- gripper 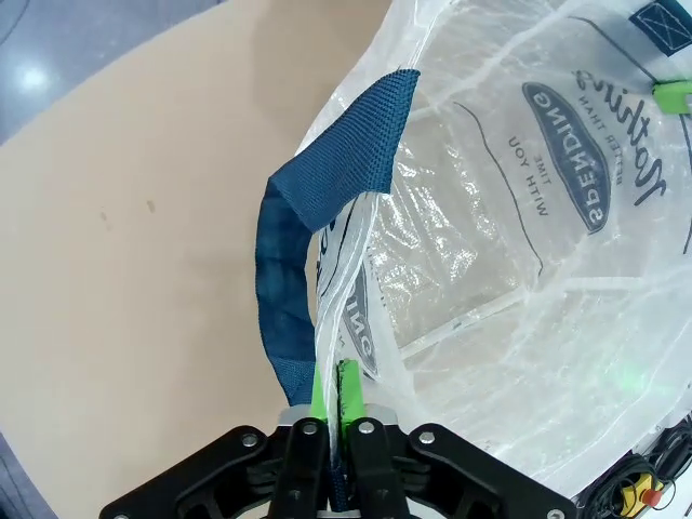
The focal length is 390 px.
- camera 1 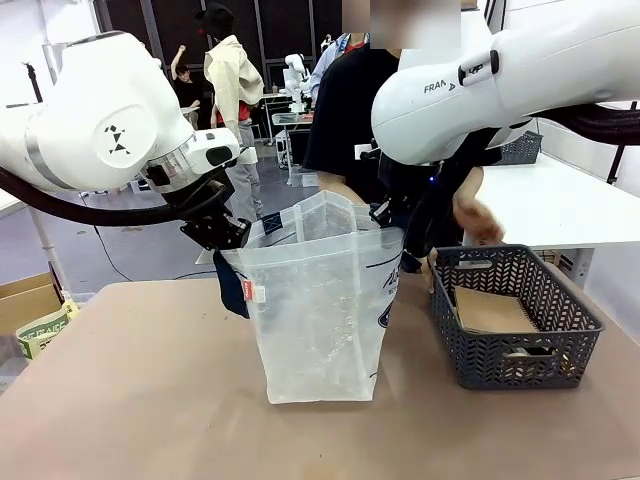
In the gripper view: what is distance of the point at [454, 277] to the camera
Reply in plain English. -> The depth is 0.391 meters.
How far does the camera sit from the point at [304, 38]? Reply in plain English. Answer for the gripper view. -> It's 0.380 meters away.
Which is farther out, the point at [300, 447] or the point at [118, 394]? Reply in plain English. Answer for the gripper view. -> The point at [118, 394] is deeper.
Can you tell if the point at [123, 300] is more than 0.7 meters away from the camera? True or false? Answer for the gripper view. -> False
